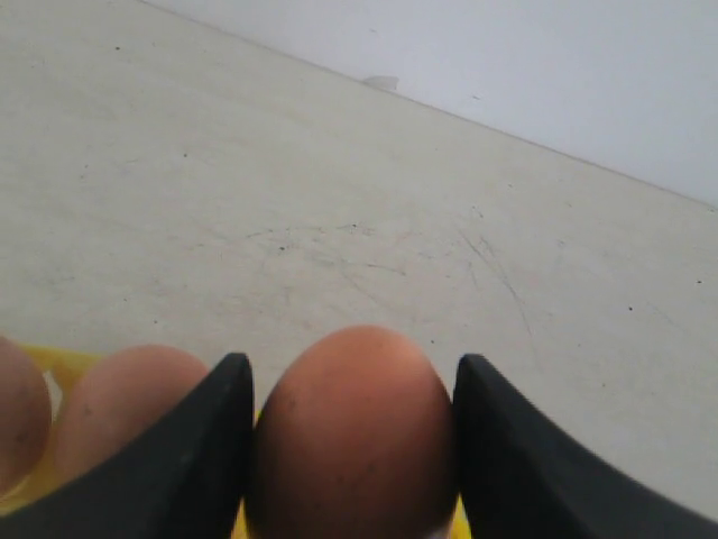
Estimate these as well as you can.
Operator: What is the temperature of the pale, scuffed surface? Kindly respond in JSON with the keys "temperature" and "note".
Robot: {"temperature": null, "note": "The temperature of the surface cannot be determined from the photo."}
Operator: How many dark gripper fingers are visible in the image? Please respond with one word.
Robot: Two
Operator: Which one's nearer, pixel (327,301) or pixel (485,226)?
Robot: Pixel (327,301).
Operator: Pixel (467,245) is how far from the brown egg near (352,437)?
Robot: 194 millimeters.
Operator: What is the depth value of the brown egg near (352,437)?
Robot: 96 millimeters.
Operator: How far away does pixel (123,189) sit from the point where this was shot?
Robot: 252 millimeters.
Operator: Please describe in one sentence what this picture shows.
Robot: The picture shows a brown egg between the dark fingers of a gripper, with other brown eggs and a yellow holder at the lower left, on a pale, scuffed surface.
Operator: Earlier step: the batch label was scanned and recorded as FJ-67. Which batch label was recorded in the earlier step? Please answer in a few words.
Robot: Batch label FJ-67.
